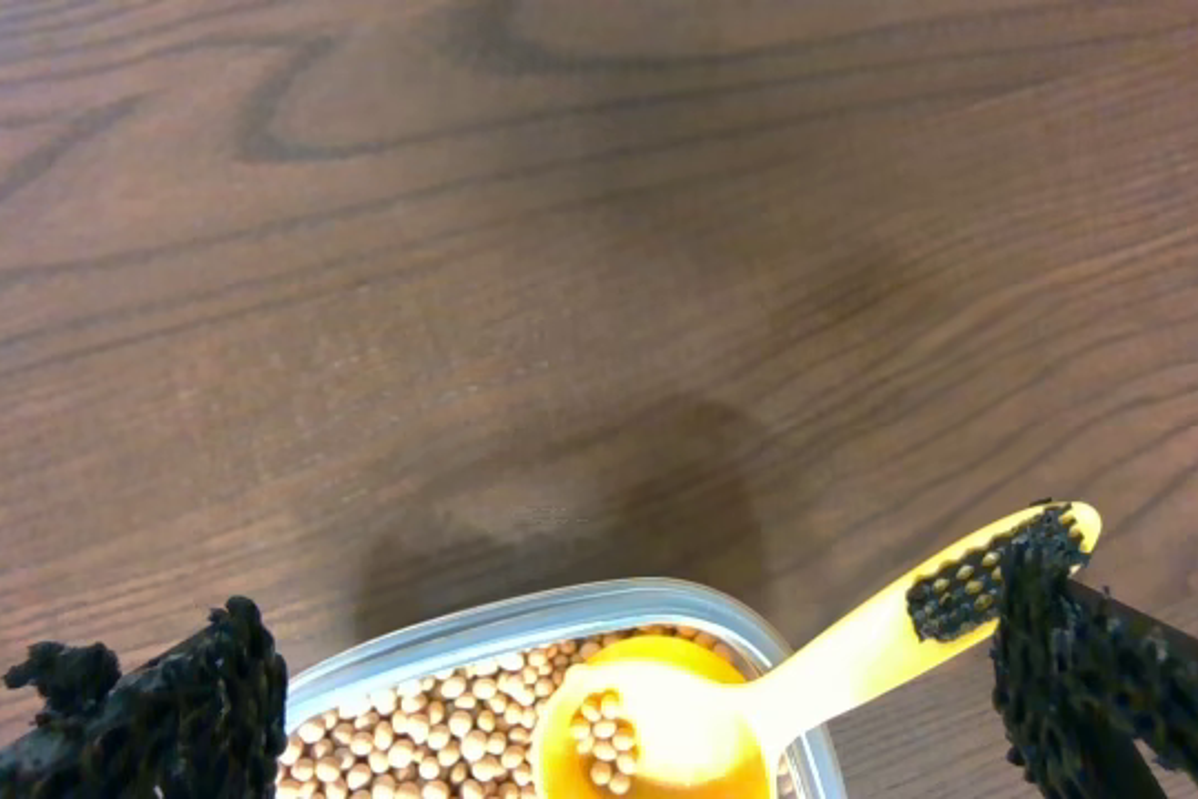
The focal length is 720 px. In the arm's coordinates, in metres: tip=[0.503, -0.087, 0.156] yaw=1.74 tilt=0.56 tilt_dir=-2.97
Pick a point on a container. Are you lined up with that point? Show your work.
Container: pixel (546, 618)
Going straight down, the gripper lands at: (615, 579)
Error right in the image: about -0.017 m
Error up in the image: about -0.010 m
Image right, in the arm's axes = (cos(yaw), sin(yaw)) = (cos(1.74), sin(1.74)) = (-0.168, 0.986)
Image up, in the arm's axes = (-sin(yaw), cos(yaw)) = (-0.986, -0.168)
Move = error right * image right + error up * image up = -0.017 * (-0.168, 0.986) + (-0.010) * (-0.986, -0.168) = (0.013, -0.015) m
Target = tip + move = (0.503, -0.087) + (0.013, -0.015) = (0.516, -0.102) m
Distance to move = sqrt(0.013^2 + (-0.015)^2) = 0.01985 m
Lined up (within 0.02 m)? 0.01985 < 0.02, so yes
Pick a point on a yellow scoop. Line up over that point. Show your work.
Yellow scoop: pixel (715, 722)
Going straight down, the gripper lands at: (615, 579)
Error right in the image: about 0.026 m
Error up in the image: about -0.035 m
Image right, in the arm's axes = (cos(yaw), sin(yaw)) = (cos(1.74), sin(1.74)) = (-0.168, 0.986)
Image up, in the arm's axes = (-sin(yaw), cos(yaw)) = (-0.986, -0.168)
Move = error right * image right + error up * image up = 0.026 * (-0.168, 0.986) + (-0.035) * (-0.986, -0.168) = (0.030, 0.032) m
Target = tip + move = (0.503, -0.087) + (0.030, 0.032) = (0.533, -0.055) m
Distance to move = sqrt(0.030^2 + 0.032^2) = 0.044 m
Lined up to begin with (within 0.02 m)? 0.044 >= 0.02, so no
